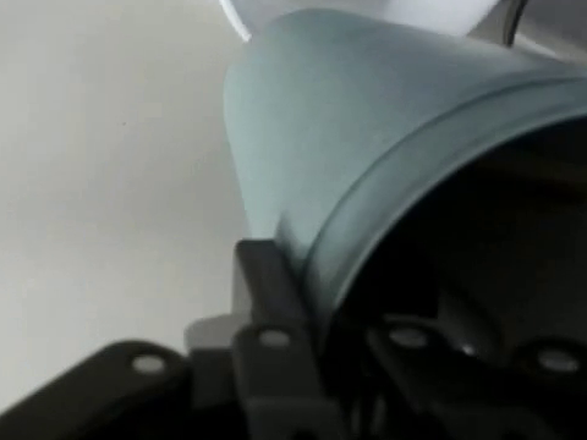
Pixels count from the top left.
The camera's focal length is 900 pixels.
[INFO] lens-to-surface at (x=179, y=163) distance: 15.4 in
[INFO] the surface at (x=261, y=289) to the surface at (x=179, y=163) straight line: 9.8 in
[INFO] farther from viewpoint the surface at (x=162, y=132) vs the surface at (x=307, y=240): the surface at (x=162, y=132)
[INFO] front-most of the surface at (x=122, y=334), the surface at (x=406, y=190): the surface at (x=406, y=190)
